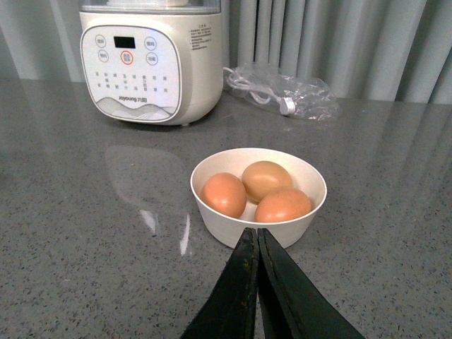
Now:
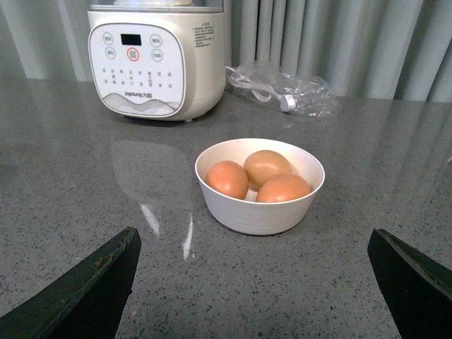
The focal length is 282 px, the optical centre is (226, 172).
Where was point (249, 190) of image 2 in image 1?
[248, 202]
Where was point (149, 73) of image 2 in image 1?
[143, 76]
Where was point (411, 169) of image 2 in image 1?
[414, 178]
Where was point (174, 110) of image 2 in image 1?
[170, 115]
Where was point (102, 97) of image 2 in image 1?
[96, 102]
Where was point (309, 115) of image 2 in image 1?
[309, 118]
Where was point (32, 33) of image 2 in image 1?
[25, 32]
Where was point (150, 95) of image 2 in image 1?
[144, 100]
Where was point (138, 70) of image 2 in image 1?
[132, 73]
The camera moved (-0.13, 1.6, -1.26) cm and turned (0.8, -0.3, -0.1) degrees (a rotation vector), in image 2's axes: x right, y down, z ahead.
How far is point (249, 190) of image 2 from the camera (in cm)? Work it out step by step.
Match in image 1: (248, 202)
Lens distortion: small
With the camera's turn undone = (248, 202) rotated by (-0.8, 0.3, 0.1) degrees = (249, 206)
Parallax in y = 206 - 190 = 16 px
Pixels from centre = 206 - 172 = 34 px
Depth = (focal length * move down - pixels from centre * move ahead) / parallax = (282 * 1.6 - 34 * (-1.26)) / 16 = (451.2 - (-42.84)) / 16 = 494.04 / 16 = 30.9 cm
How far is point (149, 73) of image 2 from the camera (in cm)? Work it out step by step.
Match in image 1: (143, 76)
Lens distortion: small
With the camera's turn undone = (143, 76) rotated by (-0.8, 0.3, 0.1) degrees = (145, 80)
Parallax in y = 80 - 73 = 7 px, too small to triangulate
Estimated depth ~ 40.8 cm
